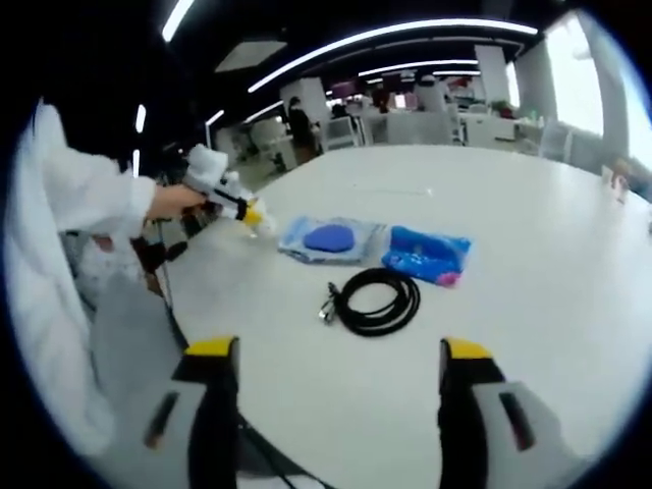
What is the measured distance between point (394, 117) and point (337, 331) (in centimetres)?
151.3

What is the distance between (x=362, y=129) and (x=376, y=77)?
2747mm

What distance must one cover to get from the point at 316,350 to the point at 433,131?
137.8 centimetres

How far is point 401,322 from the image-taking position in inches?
9.33

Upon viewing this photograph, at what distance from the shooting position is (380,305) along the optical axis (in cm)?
27.5

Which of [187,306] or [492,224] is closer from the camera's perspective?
[492,224]

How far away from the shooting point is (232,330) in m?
0.296

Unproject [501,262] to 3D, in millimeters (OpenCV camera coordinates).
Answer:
(263, 24, 262)

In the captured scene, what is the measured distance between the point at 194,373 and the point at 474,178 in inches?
27.41

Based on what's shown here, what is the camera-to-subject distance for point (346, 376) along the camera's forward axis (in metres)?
0.205

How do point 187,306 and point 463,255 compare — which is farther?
point 187,306

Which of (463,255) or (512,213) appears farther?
(512,213)

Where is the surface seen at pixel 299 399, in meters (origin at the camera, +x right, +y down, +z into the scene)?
(-0.041, 0.170, 0.191)

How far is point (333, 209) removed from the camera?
1.803 feet

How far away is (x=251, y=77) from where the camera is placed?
3.689m

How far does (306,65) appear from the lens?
3.952 metres

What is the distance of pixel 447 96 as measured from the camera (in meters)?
1.833

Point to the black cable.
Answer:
(373, 302)
